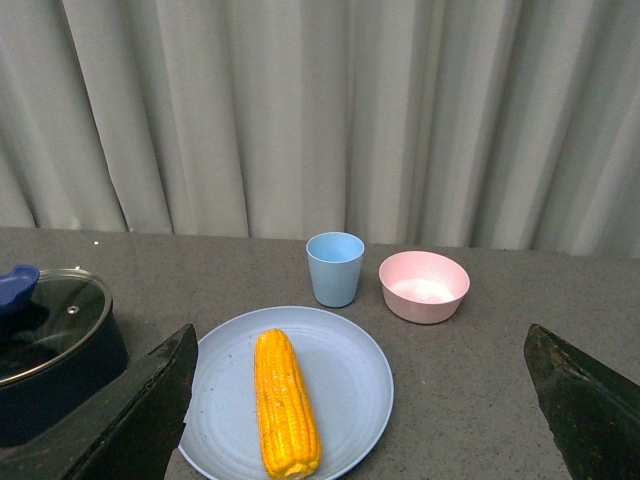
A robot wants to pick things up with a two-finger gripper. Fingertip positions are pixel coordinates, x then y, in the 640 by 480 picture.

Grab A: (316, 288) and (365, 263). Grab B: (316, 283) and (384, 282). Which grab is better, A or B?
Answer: A

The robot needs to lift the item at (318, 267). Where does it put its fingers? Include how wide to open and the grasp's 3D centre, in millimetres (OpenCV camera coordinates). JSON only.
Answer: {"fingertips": [[300, 274], [368, 277]], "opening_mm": 89, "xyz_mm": [18, 41, 522]}

